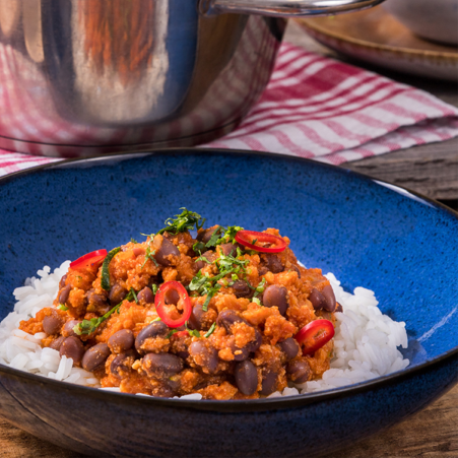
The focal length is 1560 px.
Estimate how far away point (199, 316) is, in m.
0.70
